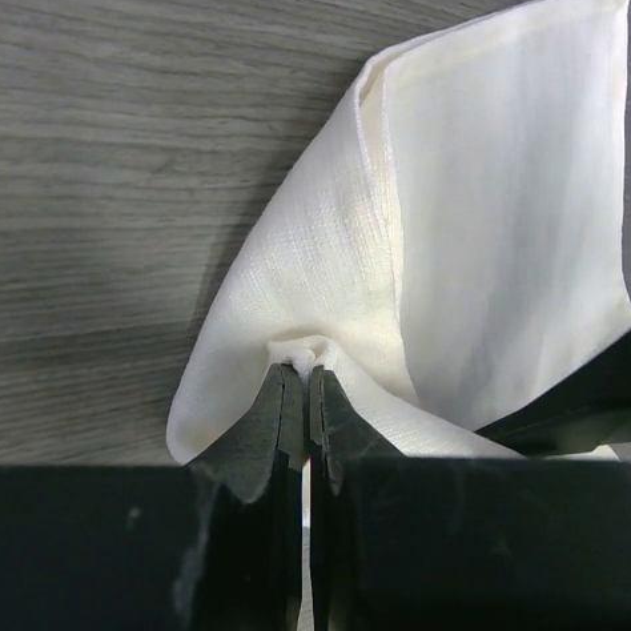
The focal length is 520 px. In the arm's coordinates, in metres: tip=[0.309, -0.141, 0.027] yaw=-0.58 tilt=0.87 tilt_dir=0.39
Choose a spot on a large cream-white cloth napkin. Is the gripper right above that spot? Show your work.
Large cream-white cloth napkin: pixel (434, 254)
Going straight down, the gripper lands at: (276, 365)
Offset right in the picture ~ 0.066 m
Offset up in the picture ~ 0.031 m
Picture right, in the arm's axes = (cos(yaw), sin(yaw)) = (cos(-0.58), sin(-0.58)) = (0.836, -0.548)
Picture up, in the arm's axes = (-sin(yaw), cos(yaw)) = (0.548, 0.836)
Move = offset right * picture right + offset up * picture up = 0.066 * (0.836, -0.548) + 0.031 * (0.548, 0.836) = (0.072, -0.010) m
New position = tip + move = (0.309, -0.141) + (0.072, -0.010) = (0.381, -0.151) m
Length of the move = sqrt(0.072**2 + (-0.010)**2) = 0.073 m
Lined up (within 0.02 m)? 0.073 >= 0.02, so no
